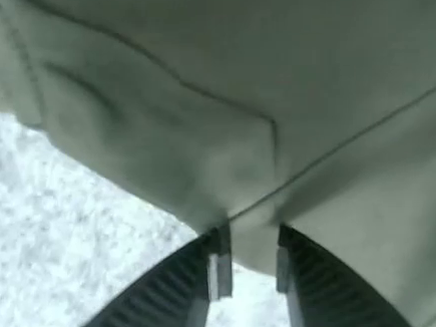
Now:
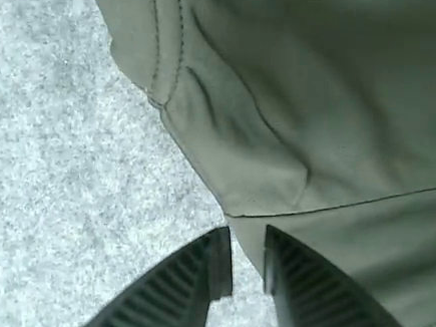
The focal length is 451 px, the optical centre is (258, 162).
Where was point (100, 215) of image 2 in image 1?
[82, 287]
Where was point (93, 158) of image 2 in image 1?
[44, 228]
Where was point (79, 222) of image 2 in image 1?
[62, 302]
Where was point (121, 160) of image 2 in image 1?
[79, 219]
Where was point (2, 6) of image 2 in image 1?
out of view
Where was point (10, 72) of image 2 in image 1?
out of view
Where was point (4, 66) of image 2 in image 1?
out of view
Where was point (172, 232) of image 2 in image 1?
hidden
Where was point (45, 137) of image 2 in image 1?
out of view
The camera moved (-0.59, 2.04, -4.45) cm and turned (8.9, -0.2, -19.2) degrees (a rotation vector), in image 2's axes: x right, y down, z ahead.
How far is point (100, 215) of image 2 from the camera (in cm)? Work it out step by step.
Same point in image 1: (82, 287)
Lens distortion: small
Without the rotation = (82, 287) rotated by (-8.9, 0.2, 19.2) degrees = (31, 295)
Parallax in y = 295 - 215 = 80 px
Pixels from centre = 295 - 162 = 133 px
Depth = (focal length * move down - pixels from centre * move ahead) / parallax = (451 * 2.04 - 133 * (-4.45)) / 80 = (920.04 - (-591.85)) / 80 = 1511.89 / 80 = 18.9 cm
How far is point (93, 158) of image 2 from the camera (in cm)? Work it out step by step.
Same point in image 1: (44, 228)
Lens distortion: small
Without the rotation = (44, 228) rotated by (-8.9, 0.2, 19.2) degrees = (19, 223)
Parallax in x = 19 - 93 = -74 px
Pixels from centre = 19 - 258 = -239 px
Depth = (focal length * move right - pixels from centre * move ahead) / parallax = (451 * (-0.59) - (-239) * (-4.45)) / (-74) = (-266.09 - 1063.55) / (-74) = -1329.64 / (-74) = 18.0 cm
